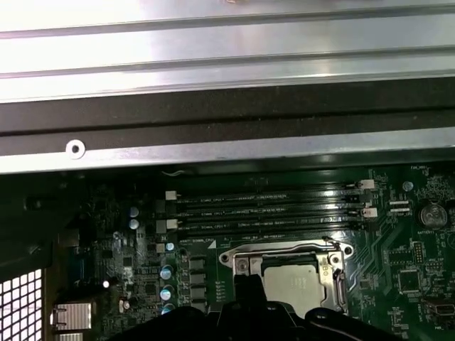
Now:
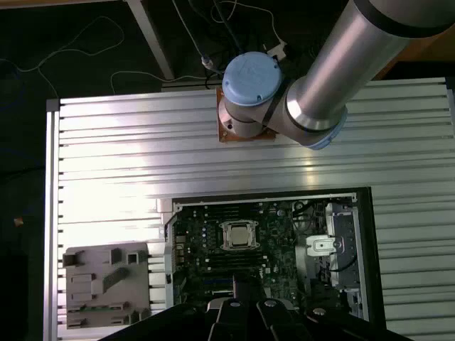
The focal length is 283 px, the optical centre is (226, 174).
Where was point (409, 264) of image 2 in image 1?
hidden
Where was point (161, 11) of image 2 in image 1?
out of view
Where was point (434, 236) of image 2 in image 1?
out of view
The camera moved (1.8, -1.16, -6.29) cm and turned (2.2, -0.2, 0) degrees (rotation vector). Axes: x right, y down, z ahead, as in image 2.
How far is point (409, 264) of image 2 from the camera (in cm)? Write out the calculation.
In image 1: hidden, so can't triangulate
Estimated depth ≈ 48.4 cm
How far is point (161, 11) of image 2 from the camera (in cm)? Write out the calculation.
In image 1: out of view, so can't triangulate
Estimated depth ≈ 129.9 cm
